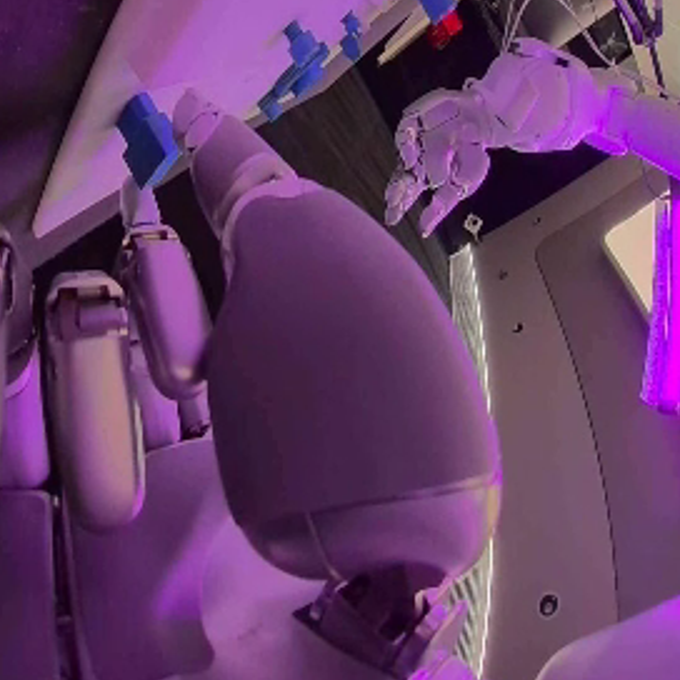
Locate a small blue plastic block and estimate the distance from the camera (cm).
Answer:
(148, 136), 10.0 cm

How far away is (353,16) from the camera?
0.221 metres

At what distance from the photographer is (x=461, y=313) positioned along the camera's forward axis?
253.5cm

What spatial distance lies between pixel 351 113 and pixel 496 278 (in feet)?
4.908

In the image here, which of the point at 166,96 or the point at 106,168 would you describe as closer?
the point at 166,96

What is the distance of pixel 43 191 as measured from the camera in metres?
0.100

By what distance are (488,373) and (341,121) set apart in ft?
4.864

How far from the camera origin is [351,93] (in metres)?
2.106

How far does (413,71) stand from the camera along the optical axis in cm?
238.5

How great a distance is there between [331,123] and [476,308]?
1.540m

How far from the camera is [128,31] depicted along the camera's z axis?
0.061 metres

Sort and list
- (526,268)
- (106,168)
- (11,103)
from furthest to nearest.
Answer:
(526,268) → (106,168) → (11,103)

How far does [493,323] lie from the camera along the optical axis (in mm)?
2304

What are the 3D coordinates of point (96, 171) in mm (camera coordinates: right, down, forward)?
(-116, -62, 123)

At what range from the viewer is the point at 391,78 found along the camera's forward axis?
2432mm

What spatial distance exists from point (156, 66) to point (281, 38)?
0.077 metres

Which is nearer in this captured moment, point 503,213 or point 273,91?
point 273,91

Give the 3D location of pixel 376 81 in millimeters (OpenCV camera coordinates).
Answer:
(386, -1637, 2445)
